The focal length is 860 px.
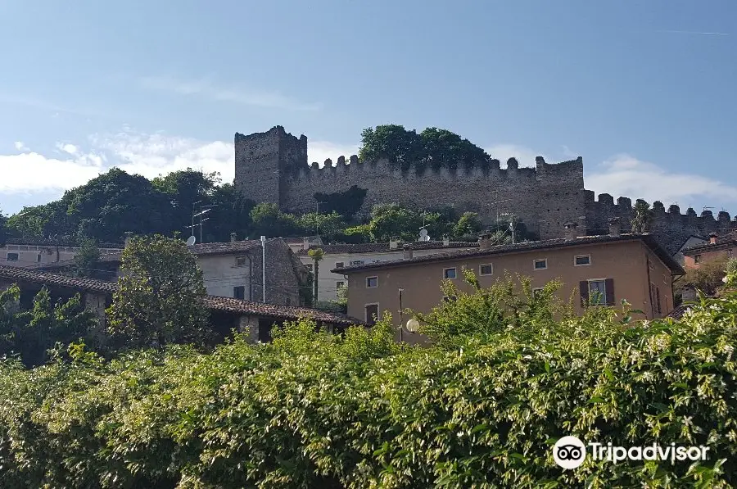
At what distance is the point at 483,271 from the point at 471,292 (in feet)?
5.18

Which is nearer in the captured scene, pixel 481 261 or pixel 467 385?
pixel 467 385

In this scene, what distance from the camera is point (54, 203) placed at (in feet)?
247

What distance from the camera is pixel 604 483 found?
727 cm

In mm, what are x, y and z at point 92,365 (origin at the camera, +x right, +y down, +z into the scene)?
(-5172, 2275, 16062)

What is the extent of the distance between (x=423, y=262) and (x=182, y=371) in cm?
2252

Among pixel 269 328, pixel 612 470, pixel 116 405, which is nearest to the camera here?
pixel 612 470

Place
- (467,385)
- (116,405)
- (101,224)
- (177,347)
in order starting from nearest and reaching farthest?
(467,385) → (116,405) → (177,347) → (101,224)

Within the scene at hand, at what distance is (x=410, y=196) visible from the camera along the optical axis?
7969cm

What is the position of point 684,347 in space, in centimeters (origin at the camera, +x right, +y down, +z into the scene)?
(275, 90, 745)

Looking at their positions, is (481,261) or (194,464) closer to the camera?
(194,464)

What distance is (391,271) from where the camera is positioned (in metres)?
35.7

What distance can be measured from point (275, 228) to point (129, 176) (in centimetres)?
1362

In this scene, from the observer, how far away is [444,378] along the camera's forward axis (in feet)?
30.0

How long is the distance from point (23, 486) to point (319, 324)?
1418 centimetres

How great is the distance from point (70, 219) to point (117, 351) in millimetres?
51387

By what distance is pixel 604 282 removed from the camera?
31.2 metres

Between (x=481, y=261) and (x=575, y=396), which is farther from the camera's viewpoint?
(x=481, y=261)

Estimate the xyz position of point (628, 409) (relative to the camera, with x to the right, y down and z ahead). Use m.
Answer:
(2.28, 1.45, 7.50)

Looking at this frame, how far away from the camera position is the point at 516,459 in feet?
26.4

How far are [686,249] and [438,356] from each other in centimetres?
5443

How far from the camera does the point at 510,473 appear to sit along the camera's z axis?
798 cm

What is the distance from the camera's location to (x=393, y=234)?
219 feet
